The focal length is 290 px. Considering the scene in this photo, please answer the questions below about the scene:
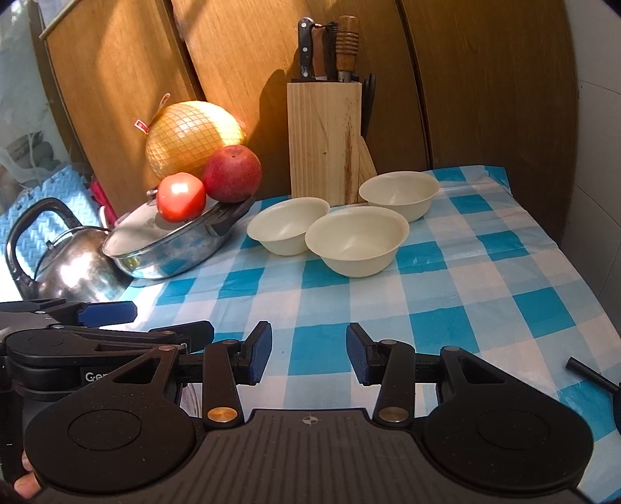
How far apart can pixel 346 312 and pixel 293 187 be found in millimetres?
256

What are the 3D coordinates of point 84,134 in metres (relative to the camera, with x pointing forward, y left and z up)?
(0.493, 0.553, 0.314)

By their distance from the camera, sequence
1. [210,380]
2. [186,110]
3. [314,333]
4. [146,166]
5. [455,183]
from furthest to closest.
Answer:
[146,166]
[455,183]
[186,110]
[314,333]
[210,380]

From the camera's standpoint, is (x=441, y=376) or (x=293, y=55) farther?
(x=293, y=55)

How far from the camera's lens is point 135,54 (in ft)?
1.260

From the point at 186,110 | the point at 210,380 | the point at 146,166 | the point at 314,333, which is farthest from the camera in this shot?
the point at 146,166

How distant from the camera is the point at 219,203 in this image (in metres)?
0.393

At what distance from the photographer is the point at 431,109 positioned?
1.367 feet

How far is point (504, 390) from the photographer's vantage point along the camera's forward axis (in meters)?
0.057

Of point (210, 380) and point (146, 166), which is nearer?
point (210, 380)

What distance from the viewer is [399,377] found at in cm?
7.2

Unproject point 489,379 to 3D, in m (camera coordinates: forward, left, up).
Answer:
(0.066, -0.051, -0.033)

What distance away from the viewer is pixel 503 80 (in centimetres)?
35.1

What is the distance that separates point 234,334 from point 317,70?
39.9cm

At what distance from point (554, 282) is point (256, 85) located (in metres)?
0.516

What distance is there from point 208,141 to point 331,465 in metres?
0.423

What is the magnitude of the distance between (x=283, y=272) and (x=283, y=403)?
17.6 centimetres

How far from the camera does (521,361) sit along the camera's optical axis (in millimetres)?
180

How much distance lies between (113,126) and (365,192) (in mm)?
565

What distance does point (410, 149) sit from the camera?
47.4 centimetres

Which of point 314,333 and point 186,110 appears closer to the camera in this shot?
point 314,333

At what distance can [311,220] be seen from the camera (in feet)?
1.349

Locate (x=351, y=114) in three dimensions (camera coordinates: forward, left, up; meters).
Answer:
(0.378, -0.059, 0.215)
